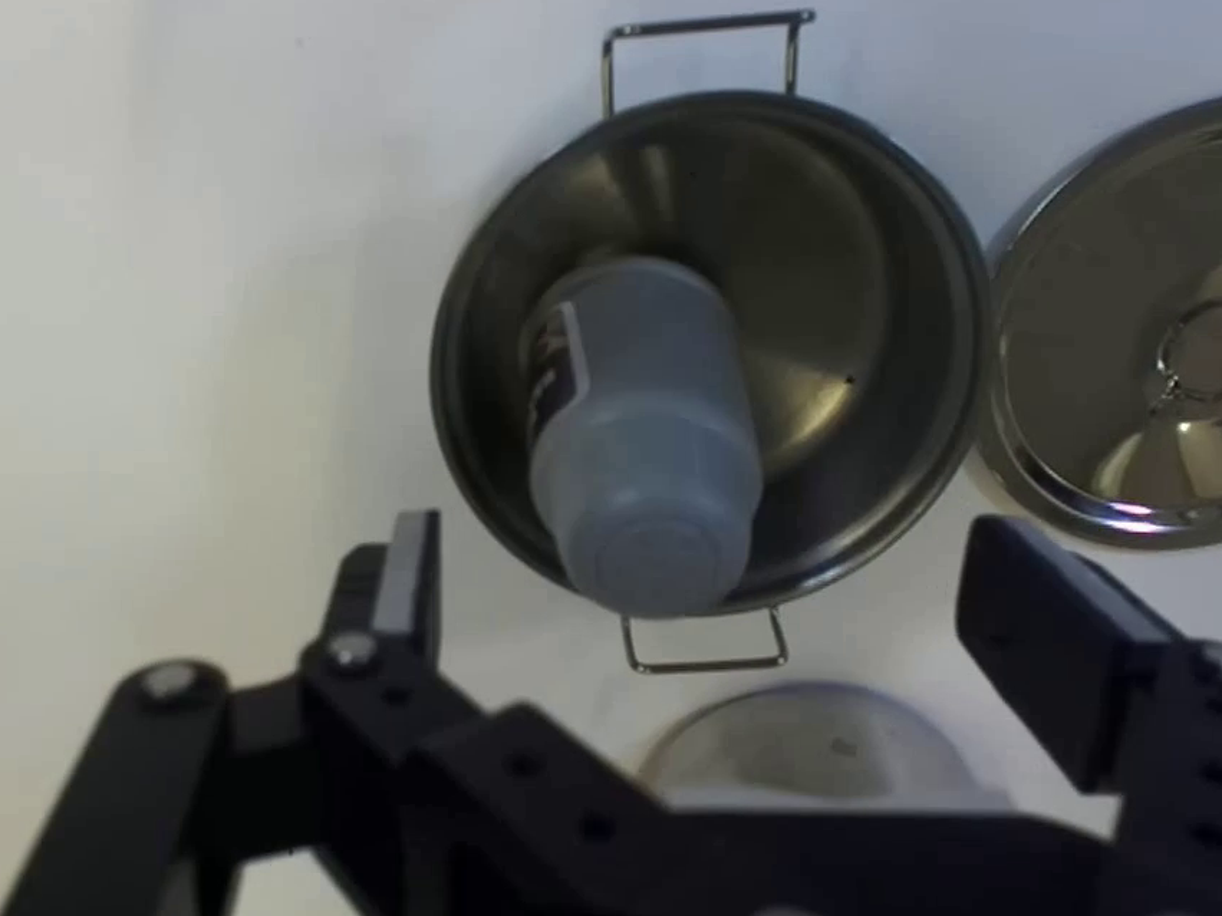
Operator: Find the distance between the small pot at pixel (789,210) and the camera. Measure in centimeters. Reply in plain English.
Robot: Roughly 19.8 cm from the viewpoint.
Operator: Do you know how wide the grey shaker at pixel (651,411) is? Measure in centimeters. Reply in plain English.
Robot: Probably around 3.9 cm.
